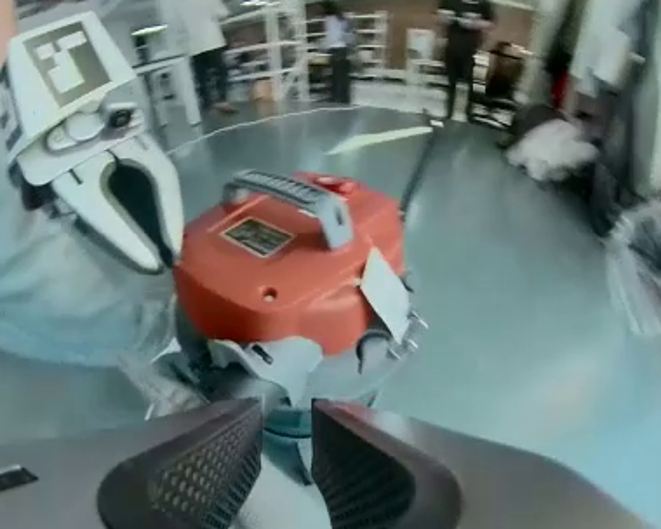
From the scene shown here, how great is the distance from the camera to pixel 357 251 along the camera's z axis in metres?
0.228

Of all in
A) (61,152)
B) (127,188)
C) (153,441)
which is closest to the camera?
(153,441)

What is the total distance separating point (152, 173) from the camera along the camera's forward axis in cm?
17.8

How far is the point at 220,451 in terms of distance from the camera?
7.1 cm

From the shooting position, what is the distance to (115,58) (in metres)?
0.124

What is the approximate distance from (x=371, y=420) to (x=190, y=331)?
23.2 centimetres

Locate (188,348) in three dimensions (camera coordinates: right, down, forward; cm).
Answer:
(-15.4, 9.5, 25.4)

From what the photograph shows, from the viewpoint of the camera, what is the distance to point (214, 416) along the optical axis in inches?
3.17

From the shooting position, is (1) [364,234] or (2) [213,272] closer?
(2) [213,272]

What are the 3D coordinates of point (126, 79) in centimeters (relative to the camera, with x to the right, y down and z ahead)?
(-14.3, -14.0, 13.2)

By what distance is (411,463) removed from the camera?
6.2 centimetres

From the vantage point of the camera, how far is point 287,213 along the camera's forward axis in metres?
0.267

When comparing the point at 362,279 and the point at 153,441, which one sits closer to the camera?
the point at 153,441

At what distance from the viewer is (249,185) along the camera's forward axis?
9.39 inches

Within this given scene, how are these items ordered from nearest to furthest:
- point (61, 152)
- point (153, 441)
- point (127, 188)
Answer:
point (153, 441)
point (61, 152)
point (127, 188)

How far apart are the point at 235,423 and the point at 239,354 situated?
0.082 m

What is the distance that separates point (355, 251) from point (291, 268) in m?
0.059

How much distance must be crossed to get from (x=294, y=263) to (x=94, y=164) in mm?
174

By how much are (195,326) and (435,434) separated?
222 mm

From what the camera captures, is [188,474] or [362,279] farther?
[362,279]

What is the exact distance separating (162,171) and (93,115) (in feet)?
0.236

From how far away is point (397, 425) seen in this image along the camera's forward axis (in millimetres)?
82

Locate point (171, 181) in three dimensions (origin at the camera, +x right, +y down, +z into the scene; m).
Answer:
(-0.134, -0.072, 0.193)
